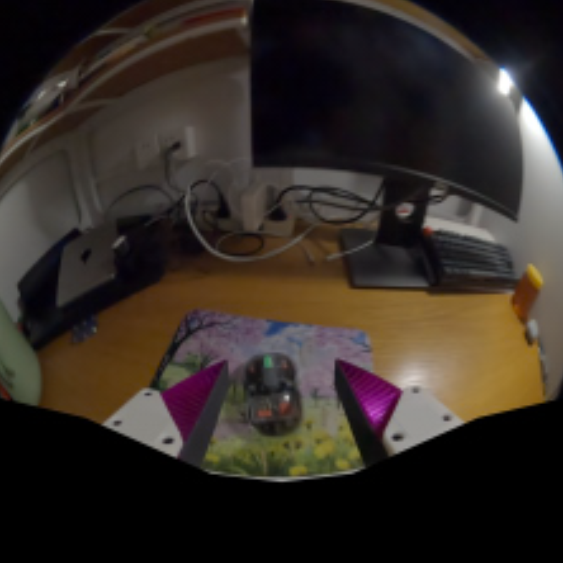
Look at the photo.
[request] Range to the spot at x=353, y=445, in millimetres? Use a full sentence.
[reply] The spot at x=353, y=445 sits 171mm from the camera.
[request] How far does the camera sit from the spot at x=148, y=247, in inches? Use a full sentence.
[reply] The z-distance from the camera to the spot at x=148, y=247 is 16.9in.
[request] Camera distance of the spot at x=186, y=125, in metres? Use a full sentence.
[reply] The depth of the spot at x=186, y=125 is 0.423m.
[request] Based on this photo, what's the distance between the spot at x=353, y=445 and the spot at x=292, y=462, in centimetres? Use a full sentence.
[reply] Taking depth into account, the spot at x=353, y=445 and the spot at x=292, y=462 are 6.4cm apart.
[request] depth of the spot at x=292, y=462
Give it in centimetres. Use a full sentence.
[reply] The depth of the spot at x=292, y=462 is 16.2cm.
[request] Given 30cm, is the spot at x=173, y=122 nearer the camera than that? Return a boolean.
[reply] false
